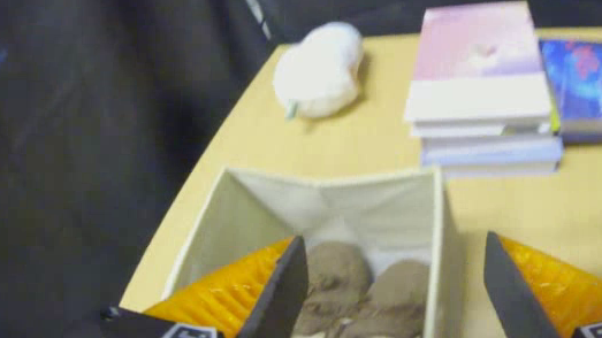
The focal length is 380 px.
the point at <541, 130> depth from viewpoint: 324 mm
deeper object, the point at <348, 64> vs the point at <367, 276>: The point at <348, 64>
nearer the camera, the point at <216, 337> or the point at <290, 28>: The point at <216, 337>
